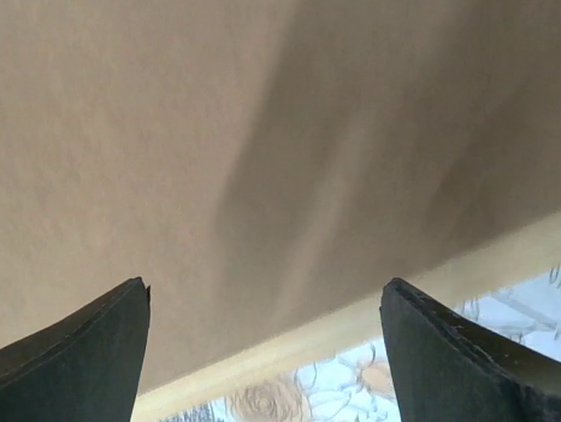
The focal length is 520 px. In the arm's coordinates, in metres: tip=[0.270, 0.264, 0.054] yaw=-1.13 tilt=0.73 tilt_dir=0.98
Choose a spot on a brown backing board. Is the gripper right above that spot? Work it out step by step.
Brown backing board: pixel (277, 110)
Where the gripper would land: (307, 254)
Gap right in the picture: about -0.010 m
Gap up in the picture: about 0.048 m
Picture right, in the arm's axes = (cos(yaw), sin(yaw)) = (cos(-1.13), sin(-1.13)) = (0.427, -0.904)
Picture up, in the arm's axes = (-sin(yaw), cos(yaw)) = (0.904, 0.427)
Move = gap right * picture right + gap up * picture up = -0.010 * (0.427, -0.904) + 0.048 * (0.904, 0.427) = (0.039, 0.030) m
Target = tip + move = (0.270, 0.264) + (0.039, 0.030) = (0.309, 0.294) m
Length of the move = sqrt(0.039^2 + 0.030^2) = 0.049 m
Lined up (within 0.02 m)? 0.049 >= 0.02, so no
